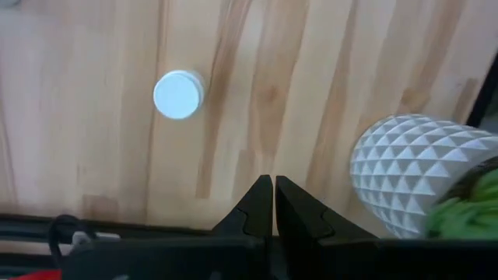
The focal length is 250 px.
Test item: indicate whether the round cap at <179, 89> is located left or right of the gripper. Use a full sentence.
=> To center on the round cap at <179, 89>, the arm must translate left.
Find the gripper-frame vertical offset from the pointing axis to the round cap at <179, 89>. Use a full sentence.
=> The TCP, moving up or down in the gripper's frame to center on the round cap at <179, 89>, needs to go 0.027 m up.
